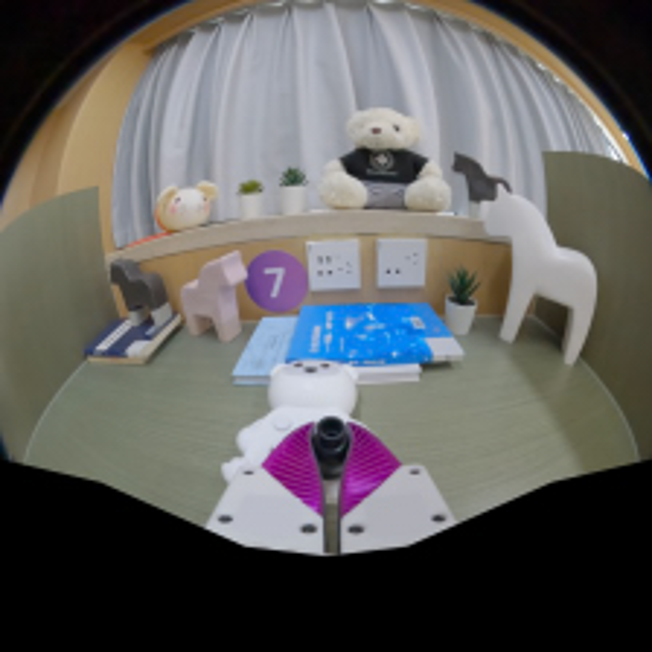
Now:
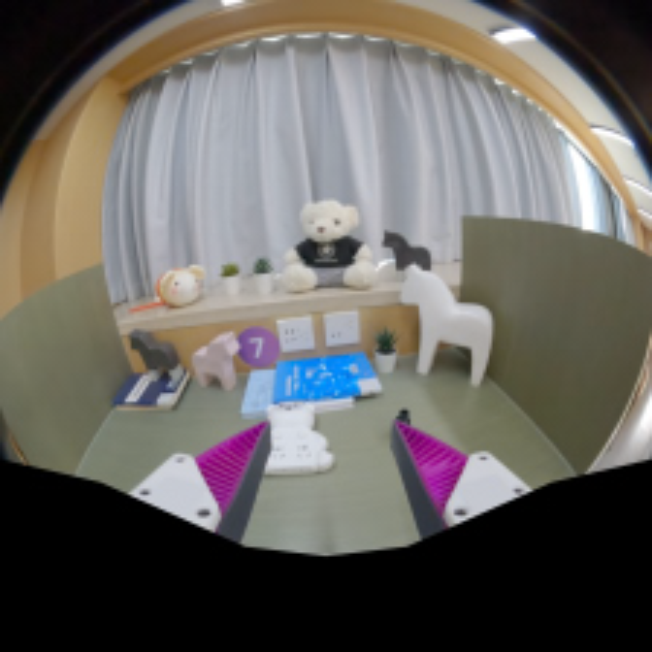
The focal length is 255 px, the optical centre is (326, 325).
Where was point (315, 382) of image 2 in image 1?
[359, 336]
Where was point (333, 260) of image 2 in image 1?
[391, 173]
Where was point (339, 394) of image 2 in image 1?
[398, 356]
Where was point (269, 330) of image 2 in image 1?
[295, 257]
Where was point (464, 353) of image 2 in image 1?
[548, 321]
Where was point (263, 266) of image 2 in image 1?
[295, 176]
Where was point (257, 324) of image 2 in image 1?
[278, 247]
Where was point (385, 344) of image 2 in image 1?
[462, 292]
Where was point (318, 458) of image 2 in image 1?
hidden
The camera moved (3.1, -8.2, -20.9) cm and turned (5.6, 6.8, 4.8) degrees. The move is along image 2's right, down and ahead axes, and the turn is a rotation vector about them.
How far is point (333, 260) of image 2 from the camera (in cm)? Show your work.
Same point in image 1: (391, 173)
Lens distortion: too large to triangulate
Depth ≈ 65.6 cm
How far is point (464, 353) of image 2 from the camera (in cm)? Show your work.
Same point in image 1: (548, 321)
Lens distortion: too large to triangulate
Depth ≈ 65.4 cm
